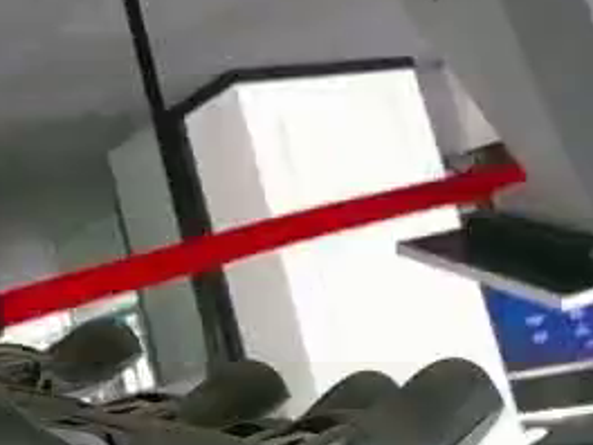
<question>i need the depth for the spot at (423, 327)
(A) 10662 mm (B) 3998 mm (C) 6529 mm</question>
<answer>B</answer>
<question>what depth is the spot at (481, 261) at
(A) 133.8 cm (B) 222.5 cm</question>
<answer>A</answer>
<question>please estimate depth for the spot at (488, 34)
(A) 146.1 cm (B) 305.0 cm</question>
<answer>A</answer>
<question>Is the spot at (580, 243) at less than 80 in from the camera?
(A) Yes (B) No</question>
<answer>A</answer>
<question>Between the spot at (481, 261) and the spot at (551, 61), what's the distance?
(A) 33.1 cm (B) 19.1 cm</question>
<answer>A</answer>
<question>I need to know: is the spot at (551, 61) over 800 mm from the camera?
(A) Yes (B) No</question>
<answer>A</answer>
